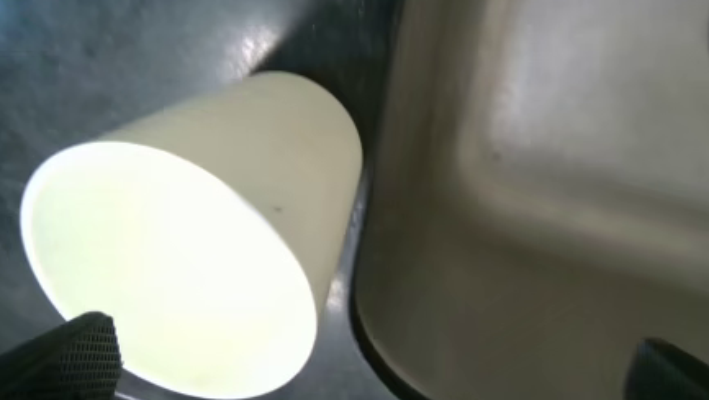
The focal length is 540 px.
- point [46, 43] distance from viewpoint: 21cm
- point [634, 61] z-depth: 28cm
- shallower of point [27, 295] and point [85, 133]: point [85, 133]
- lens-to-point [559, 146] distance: 31cm
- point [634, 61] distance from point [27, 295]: 35cm
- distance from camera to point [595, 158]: 31cm
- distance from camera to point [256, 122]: 14cm
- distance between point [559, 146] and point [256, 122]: 22cm
